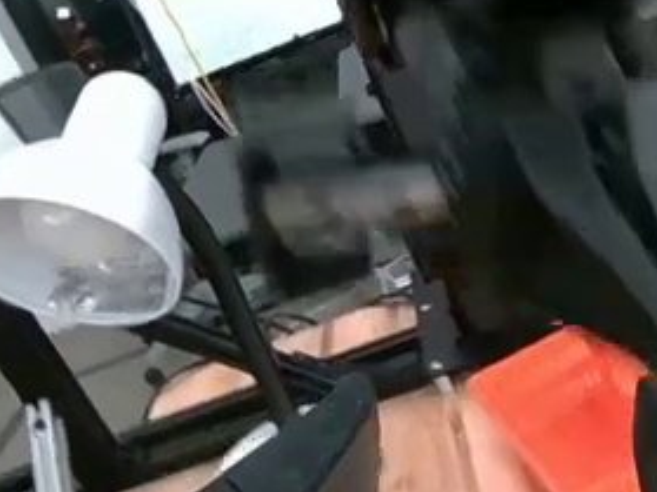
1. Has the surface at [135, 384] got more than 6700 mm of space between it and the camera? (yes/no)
no
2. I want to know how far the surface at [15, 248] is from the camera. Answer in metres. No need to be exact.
roughly 0.46 m
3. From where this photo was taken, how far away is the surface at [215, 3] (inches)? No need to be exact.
roughly 121 in
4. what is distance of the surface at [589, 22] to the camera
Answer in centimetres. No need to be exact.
roughly 21 cm
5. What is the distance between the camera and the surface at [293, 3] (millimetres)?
roughly 3070 mm
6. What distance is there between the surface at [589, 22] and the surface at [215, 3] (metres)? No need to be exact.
roughly 3.04 m
